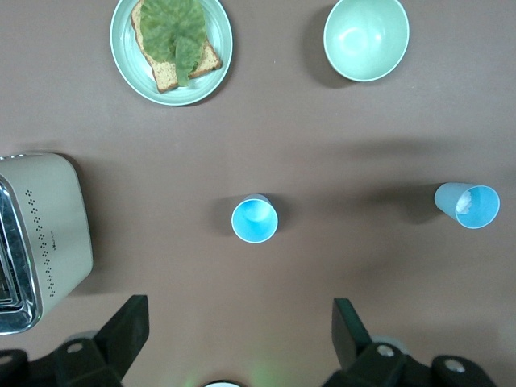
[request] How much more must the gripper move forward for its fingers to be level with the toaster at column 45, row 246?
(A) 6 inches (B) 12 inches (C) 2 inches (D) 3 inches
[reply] B
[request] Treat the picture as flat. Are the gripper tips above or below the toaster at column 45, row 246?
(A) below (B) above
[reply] A
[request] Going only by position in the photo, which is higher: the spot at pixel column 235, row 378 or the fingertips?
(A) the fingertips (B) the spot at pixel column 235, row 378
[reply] A
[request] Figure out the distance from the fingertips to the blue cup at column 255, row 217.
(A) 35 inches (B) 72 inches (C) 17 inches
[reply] C
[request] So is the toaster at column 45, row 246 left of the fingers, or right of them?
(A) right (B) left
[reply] B
